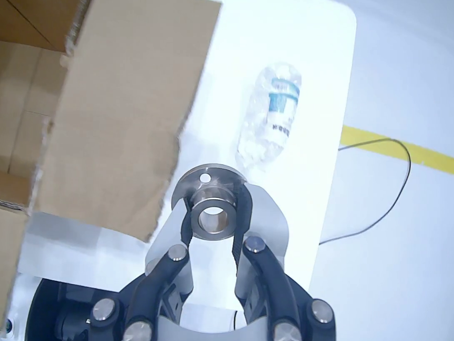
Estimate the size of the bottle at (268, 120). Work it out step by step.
Actual span ≈ 16.4 cm
Edges: (254, 168), (285, 63)
Span in the image = √((285 - 254)² + (168 - 63)²) = 109 px
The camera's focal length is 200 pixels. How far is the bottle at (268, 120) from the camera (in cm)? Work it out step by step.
Distance from the camera = focal length · actual span / span in the image = 200 · 16.4 / 109 = 30.1 cm
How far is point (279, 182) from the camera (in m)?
0.358
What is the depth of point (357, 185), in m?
0.963
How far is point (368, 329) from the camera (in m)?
0.970
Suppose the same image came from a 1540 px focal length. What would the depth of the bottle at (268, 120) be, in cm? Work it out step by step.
Distance from the camera = focal length · actual span / span in the image = 1540 · 16.4 / 109 = 231.7 cm
